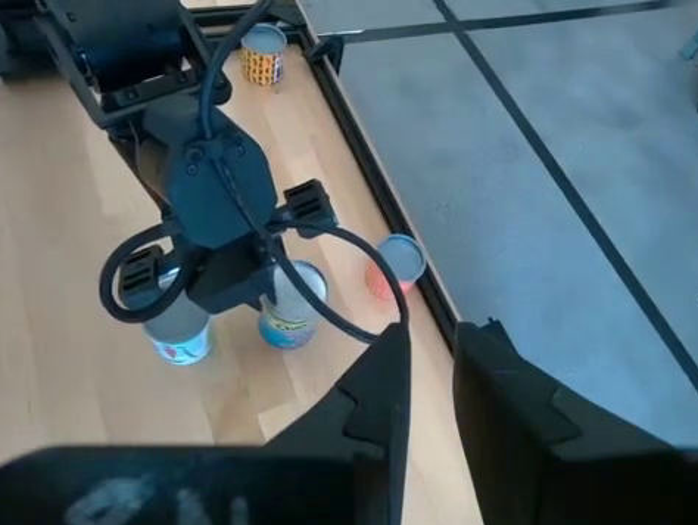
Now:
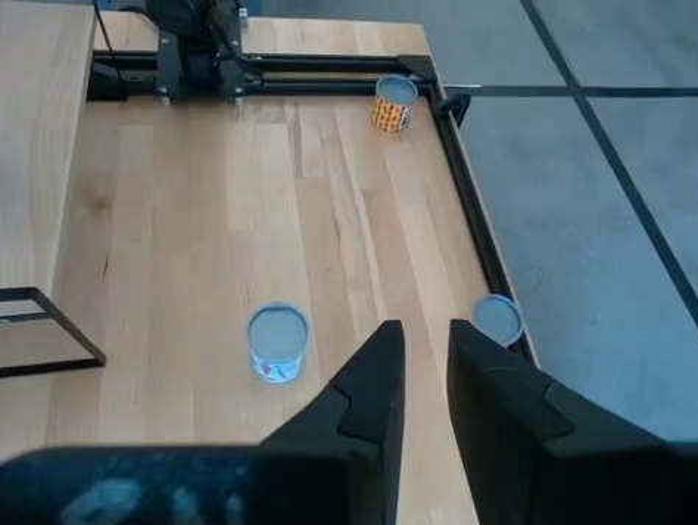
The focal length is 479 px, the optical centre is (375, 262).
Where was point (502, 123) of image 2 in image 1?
[389, 66]
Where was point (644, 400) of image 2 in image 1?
[556, 310]
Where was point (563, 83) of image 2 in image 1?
[442, 19]
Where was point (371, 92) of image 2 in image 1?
[237, 45]
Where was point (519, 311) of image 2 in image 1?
[421, 247]
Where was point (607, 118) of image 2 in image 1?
[488, 49]
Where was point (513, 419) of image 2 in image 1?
on the gripper
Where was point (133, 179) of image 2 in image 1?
out of view
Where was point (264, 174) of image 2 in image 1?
hidden
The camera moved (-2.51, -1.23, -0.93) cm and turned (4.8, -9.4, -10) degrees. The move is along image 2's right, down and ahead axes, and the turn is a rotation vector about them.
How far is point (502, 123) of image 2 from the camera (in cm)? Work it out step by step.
In image 1: (389, 66)
Lens distortion: small
Without the rotation = (389, 66) rotated by (-4.8, 9.4, 10) degrees = (497, 119)
Disparity in x = 497 - 502 = -5 px, too small to triangulate
Depth by eye: about 211.3 cm
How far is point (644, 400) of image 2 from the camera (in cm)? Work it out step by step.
In image 1: (556, 310)
Lens distortion: small
Without the rotation = (556, 310) rotated by (-4.8, 9.4, 10) degrees = (640, 398)
Disparity in x = 640 - 644 = -4 px, too small to triangulate
Depth by eye: about 156.1 cm
